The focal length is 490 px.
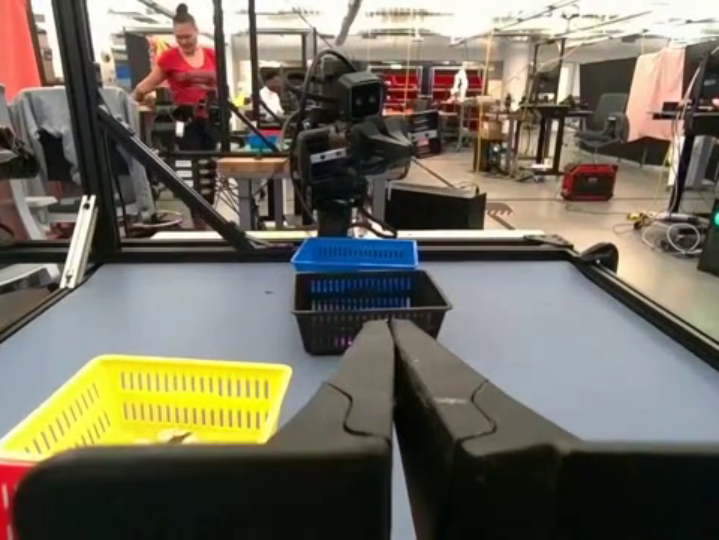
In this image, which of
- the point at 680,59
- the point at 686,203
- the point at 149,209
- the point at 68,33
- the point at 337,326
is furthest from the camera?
the point at 686,203

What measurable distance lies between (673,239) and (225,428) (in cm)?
432.0

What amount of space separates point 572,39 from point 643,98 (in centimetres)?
83.4

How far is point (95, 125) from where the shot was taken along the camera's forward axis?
2.267 feet

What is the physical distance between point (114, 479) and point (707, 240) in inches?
156.37

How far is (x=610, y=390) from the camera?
17.16 inches

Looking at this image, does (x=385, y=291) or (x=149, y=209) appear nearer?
(x=385, y=291)

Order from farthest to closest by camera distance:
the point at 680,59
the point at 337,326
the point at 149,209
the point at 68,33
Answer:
the point at 680,59, the point at 149,209, the point at 68,33, the point at 337,326

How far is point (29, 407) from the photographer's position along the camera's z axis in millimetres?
392

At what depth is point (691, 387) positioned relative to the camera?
17.37 inches

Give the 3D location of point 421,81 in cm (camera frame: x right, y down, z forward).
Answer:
(60.0, -183.3, 479.2)

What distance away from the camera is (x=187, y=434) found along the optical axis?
364mm

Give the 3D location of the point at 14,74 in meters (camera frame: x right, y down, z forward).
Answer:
(-1.965, -1.112, 2.665)

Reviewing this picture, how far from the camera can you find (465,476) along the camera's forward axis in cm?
5.9

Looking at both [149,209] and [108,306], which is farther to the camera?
[149,209]

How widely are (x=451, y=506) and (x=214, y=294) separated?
0.605 metres

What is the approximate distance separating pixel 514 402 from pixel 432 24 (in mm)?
5123

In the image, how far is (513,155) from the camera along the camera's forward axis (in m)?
4.926

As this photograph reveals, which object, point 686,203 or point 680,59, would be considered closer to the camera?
point 680,59

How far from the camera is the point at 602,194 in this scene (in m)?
5.071

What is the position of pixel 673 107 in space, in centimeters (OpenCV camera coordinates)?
(239.9, -124.5, 382.8)

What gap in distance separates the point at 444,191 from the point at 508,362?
7.957 feet

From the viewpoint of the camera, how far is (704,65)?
11.087 feet
